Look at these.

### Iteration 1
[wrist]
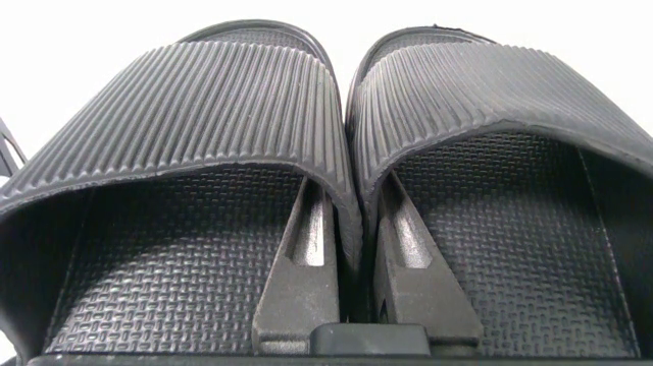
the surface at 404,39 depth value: 16 cm

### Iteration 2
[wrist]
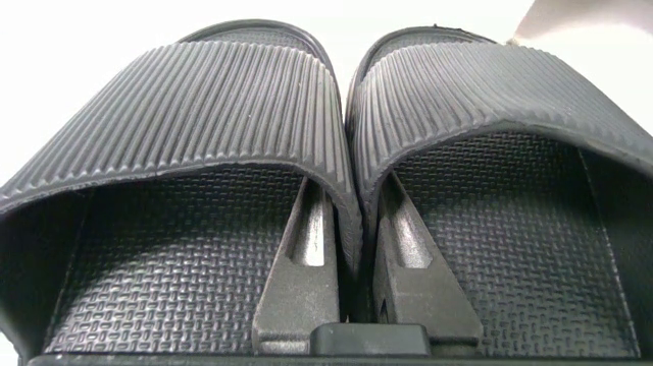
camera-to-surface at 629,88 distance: 34 cm
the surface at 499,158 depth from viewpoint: 12 cm
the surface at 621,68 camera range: 34 cm
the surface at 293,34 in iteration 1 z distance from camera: 15 cm
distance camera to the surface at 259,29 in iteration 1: 15 cm
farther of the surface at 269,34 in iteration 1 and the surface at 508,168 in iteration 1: the surface at 269,34 in iteration 1
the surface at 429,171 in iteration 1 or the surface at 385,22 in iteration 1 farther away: the surface at 385,22 in iteration 1
